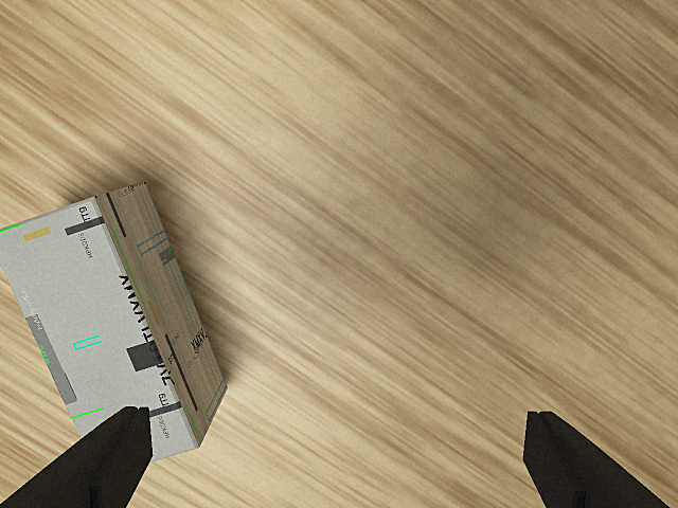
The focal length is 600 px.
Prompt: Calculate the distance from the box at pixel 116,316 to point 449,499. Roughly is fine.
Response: The box at pixel 116,316 and point 449,499 sit about 14cm from each other.

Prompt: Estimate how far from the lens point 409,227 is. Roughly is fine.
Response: Point 409,227 is at a depth of 20cm.

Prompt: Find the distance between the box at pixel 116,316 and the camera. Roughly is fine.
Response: The box at pixel 116,316 is at a depth of 16cm.

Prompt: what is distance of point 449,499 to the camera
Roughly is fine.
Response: Point 449,499 sits 22cm from the camera.

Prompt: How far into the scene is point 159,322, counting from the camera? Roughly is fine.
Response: The z-distance from the camera to point 159,322 is 17cm.

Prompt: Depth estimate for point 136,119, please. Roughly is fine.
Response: In this image, the depth of point 136,119 is roughly 19cm.

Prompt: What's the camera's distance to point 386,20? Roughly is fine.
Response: As far as I can tell, point 386,20 is 18cm from the camera.

